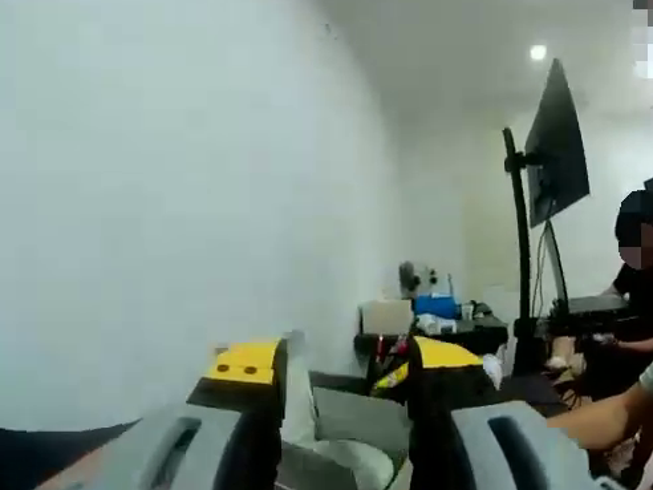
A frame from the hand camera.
What's the depth to point (425, 160) in m?
2.22 metres or so.

In this photo, does point (360, 160) lie less than 0.6 metres from the point the shot was taken from?
no

Can you tell how far point (498, 294) is from the camera in m?
About 1.92 metres.

Tell me how far it is between point (132, 199) and point (360, 160). I need it in m.
roughly 1.25 metres

Could you work out the distance between point (374, 69) and point (413, 72) in m?
Roughly 0.30 metres.

